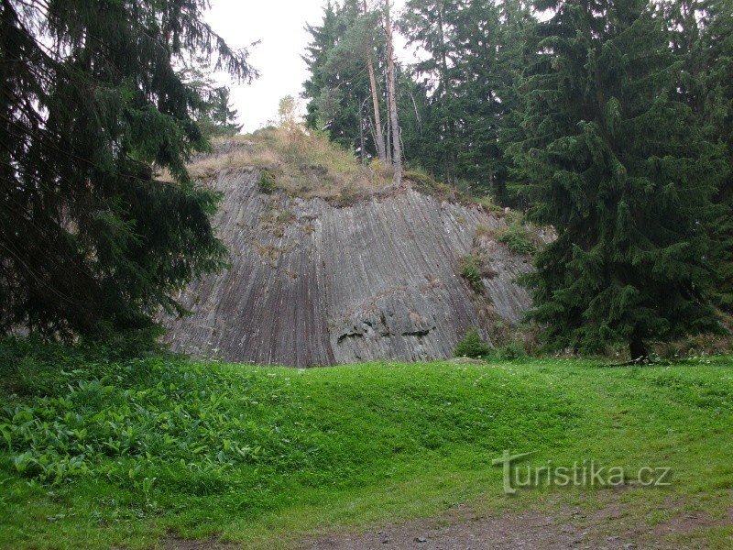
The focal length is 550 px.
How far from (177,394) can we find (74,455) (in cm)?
227

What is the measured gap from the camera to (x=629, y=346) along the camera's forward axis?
1628 centimetres

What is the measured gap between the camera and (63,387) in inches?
323

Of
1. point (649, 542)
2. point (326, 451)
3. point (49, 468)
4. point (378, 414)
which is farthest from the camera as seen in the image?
point (378, 414)

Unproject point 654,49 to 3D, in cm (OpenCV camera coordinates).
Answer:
(846, -663, 1619)

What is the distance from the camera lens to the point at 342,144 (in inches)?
1612

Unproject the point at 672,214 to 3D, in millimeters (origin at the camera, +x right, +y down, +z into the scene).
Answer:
(8637, -1691, 15539)

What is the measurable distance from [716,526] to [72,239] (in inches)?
385

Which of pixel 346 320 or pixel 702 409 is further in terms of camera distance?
pixel 346 320

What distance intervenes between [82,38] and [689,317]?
1537 cm

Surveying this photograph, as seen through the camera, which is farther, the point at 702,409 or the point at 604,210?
the point at 604,210

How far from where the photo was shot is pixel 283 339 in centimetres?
2109

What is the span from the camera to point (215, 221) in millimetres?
25922

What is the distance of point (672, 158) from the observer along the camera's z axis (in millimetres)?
15016

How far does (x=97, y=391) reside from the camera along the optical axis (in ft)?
26.6

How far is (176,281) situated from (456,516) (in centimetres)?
912

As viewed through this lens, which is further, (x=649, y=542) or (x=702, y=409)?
(x=702, y=409)

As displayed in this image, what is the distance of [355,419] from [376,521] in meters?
3.08

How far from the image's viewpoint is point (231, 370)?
36.6ft

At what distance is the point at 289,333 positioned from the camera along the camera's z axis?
21344mm

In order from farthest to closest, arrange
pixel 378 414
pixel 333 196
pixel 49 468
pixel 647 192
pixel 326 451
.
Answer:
pixel 333 196, pixel 647 192, pixel 378 414, pixel 326 451, pixel 49 468

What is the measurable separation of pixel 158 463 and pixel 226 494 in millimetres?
992

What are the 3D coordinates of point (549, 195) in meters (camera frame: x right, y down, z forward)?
(5.44, -2.36, 16.41)
